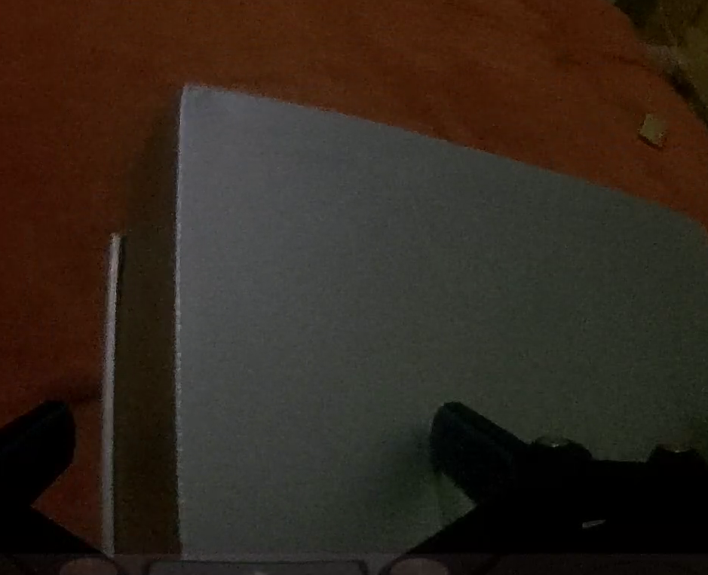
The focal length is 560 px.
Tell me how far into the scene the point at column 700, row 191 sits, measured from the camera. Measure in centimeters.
71.2 centimeters.
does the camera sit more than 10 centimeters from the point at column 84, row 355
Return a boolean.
True
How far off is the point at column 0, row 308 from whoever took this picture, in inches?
13.1 inches.
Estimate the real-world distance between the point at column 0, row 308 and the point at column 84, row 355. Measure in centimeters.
7.3 centimeters.
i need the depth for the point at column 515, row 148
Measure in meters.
0.610 meters.
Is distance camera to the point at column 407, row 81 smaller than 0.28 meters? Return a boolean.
False
